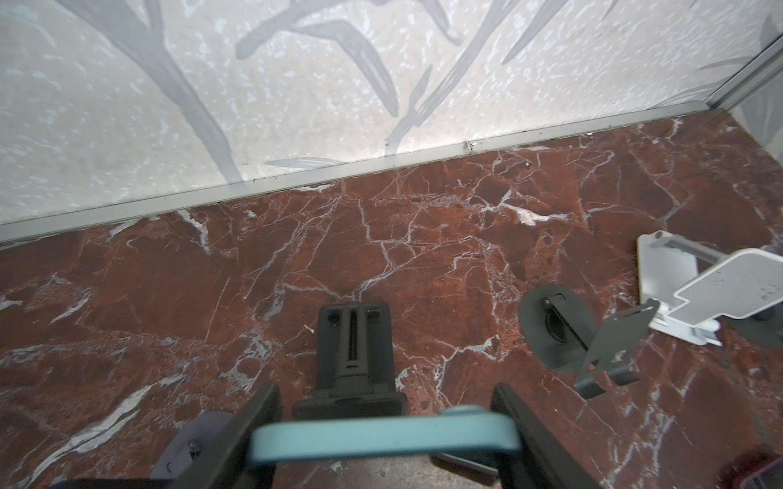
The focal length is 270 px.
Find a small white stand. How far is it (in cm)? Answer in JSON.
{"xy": [670, 274], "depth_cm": 31.2}
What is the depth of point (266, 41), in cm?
23.3
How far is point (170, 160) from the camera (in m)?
0.300
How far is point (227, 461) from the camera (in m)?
0.064
